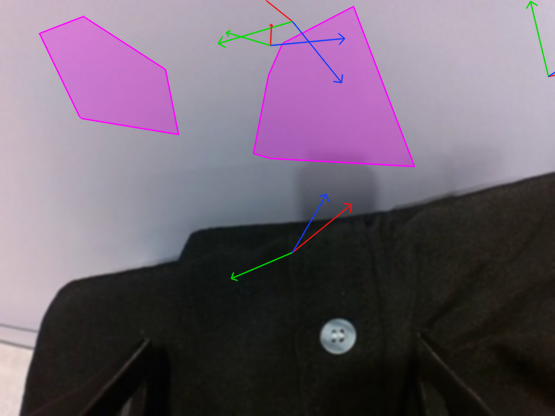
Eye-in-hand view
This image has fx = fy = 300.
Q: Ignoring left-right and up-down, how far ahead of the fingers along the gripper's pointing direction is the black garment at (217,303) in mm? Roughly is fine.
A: 17 mm
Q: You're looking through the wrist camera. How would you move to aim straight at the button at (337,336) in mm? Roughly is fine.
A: right: 18 mm and up: 10 mm
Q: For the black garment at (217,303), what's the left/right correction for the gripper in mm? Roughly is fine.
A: left: 24 mm
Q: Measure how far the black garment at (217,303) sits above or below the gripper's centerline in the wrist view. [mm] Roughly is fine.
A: up: 10 mm
